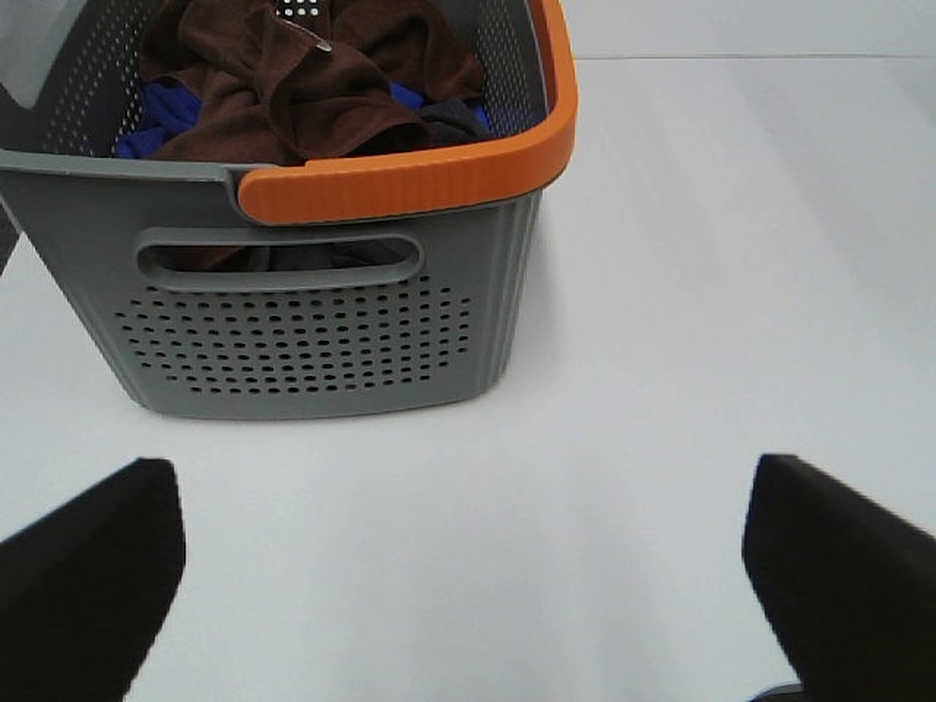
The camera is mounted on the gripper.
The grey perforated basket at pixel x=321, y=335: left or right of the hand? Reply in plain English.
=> To bring the tool in line with the grey perforated basket at pixel x=321, y=335, nudge it left.
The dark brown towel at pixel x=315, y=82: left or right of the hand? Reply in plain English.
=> To bring the tool in line with the dark brown towel at pixel x=315, y=82, nudge it left.
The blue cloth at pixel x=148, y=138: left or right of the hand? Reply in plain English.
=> To bring the tool in line with the blue cloth at pixel x=148, y=138, nudge it left.
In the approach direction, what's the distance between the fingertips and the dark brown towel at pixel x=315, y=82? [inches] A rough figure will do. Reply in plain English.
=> Ignoring sideways offset, the dark brown towel at pixel x=315, y=82 is ahead of the fingertips along the approach axis by 13 inches.
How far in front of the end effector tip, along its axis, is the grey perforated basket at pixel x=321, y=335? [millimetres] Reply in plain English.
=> Projected onto the approach axis, the distance from the fingertips to the grey perforated basket at pixel x=321, y=335 comes to 230 millimetres.
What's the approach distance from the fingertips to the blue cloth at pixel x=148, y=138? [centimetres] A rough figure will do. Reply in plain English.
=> Projected onto the approach axis, the distance from the fingertips to the blue cloth at pixel x=148, y=138 comes to 36 centimetres.
